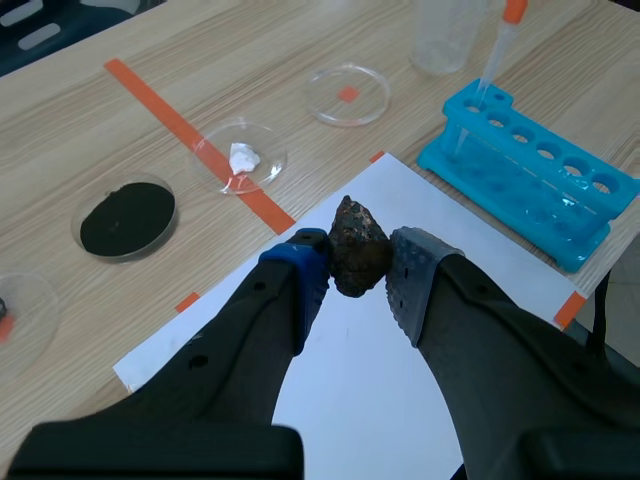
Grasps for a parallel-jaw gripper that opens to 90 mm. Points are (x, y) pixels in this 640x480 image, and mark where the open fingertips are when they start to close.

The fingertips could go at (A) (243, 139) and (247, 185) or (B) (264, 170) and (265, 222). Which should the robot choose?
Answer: A

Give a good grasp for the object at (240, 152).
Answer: [[219, 167], [269, 156]]

